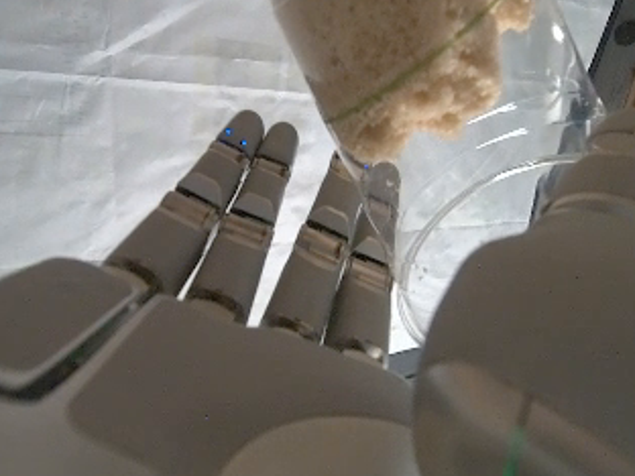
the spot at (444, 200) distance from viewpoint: 4.5 inches.
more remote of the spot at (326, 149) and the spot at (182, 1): The spot at (326, 149).
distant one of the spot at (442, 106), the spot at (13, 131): The spot at (13, 131).
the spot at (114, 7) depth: 20.5 inches.
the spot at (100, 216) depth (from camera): 24.4 inches.
